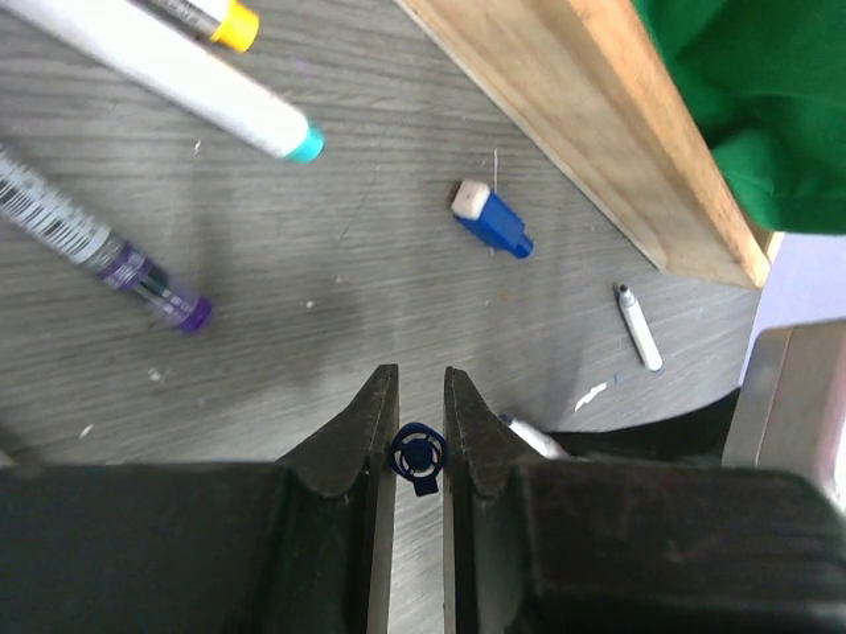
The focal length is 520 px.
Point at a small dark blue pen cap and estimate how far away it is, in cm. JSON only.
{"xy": [480, 210], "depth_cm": 17.2}
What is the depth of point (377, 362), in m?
0.17
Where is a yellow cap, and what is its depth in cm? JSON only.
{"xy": [235, 32], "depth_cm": 11.0}
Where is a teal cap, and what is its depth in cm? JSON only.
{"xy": [309, 148], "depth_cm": 12.7}
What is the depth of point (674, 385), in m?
0.37
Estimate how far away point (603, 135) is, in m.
0.17
